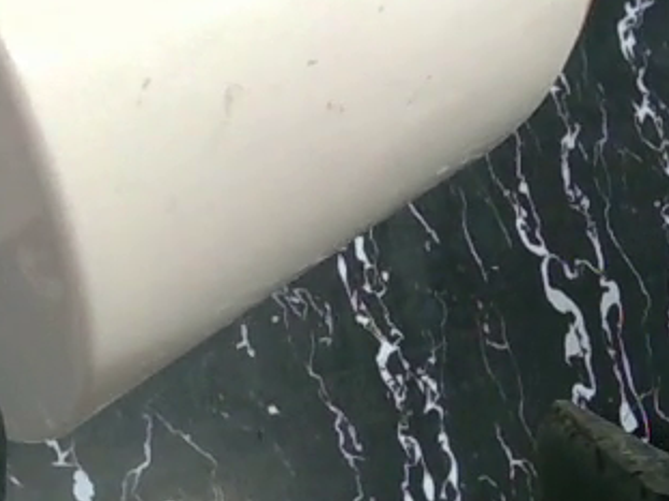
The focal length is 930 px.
Q1. What is the true 3D distance from the spot at pixel (9,381) to the spot at pixel (639,115)? No need to be exact.
A1. 526 mm.

Q2. camera to the spot at pixel (530,489) distance pls
No need to be exact.
A2. 515 mm.

Q3. Please report the distance between the lens and the spot at pixel (9,381). No need to be exact.
A3. 208 mm.

Q4. Give me the range from the camera to the spot at pixel (665,52). No need to be exact.
A4. 670 mm.

Q5. If I'm looking through this camera, how far away is the spot at pixel (618,413)? No need to be exact.
A5. 570 mm.

Q6. Pick the farther one: the spot at pixel (510,418) or the spot at pixel (639,115).
A6. The spot at pixel (639,115).

Q7. Can you tell how far the spot at pixel (431,160) is from the camera? No need to be exact.
A7. 238 mm.

Q8. Determine the distance from the spot at pixel (431,160) to the spot at pixel (510,418). No need to be exact.
A8. 311 mm.

